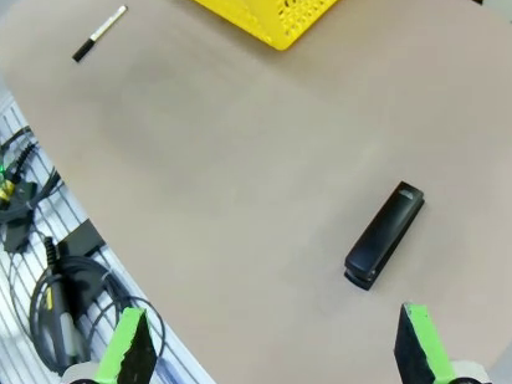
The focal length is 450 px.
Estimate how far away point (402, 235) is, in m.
0.444
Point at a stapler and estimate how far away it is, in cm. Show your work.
Position in the image: (383, 233)
Edges: (351, 282), (413, 186)
Span in the image = sqrt((413 - 351)^2 + (282 - 186)^2) = 114 px
Real span: about 11.9 cm
Depth = focal length * real span / span in the image = 450 * 11.9 / 114 = 47.0 cm
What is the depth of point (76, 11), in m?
0.928
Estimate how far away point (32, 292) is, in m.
0.645
